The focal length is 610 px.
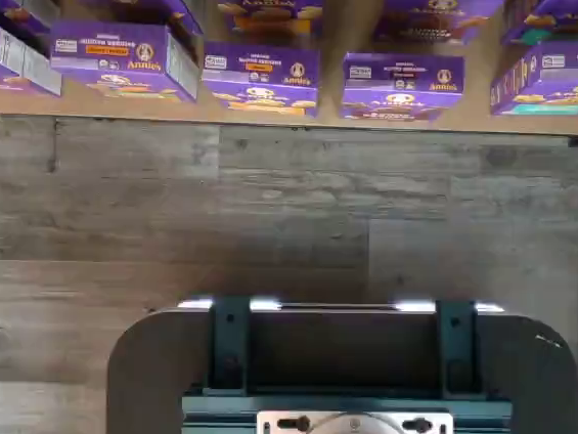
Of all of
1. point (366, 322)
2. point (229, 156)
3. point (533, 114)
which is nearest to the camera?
point (366, 322)

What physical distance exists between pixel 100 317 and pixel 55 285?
0.091 metres

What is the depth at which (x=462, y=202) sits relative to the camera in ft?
3.254

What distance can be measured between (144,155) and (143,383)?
44.8cm

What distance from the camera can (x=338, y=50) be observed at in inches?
36.63

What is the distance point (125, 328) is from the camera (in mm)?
1015

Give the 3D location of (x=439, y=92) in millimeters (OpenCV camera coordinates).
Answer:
(176, -146, 723)

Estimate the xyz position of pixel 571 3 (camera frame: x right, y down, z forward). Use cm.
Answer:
(33.9, -25.6, 74.3)

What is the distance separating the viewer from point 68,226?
1019mm

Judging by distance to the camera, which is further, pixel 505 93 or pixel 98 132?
pixel 98 132

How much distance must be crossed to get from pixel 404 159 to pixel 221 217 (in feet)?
1.025

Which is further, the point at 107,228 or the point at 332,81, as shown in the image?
the point at 107,228

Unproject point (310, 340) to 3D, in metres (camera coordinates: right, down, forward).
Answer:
(0.023, 0.134, 0.670)

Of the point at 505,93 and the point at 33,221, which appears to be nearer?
the point at 505,93

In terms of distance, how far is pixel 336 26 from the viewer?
928 millimetres

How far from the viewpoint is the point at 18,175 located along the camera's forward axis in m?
1.023

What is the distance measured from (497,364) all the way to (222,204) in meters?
0.514

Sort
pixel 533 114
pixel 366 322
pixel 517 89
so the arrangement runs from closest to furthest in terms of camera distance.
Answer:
pixel 366 322, pixel 517 89, pixel 533 114

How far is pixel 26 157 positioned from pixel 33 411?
1.362 ft

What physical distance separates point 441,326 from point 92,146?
64.9cm

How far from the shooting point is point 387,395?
24.08 inches

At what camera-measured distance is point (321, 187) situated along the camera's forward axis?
1.000 metres

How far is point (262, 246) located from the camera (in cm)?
100.4
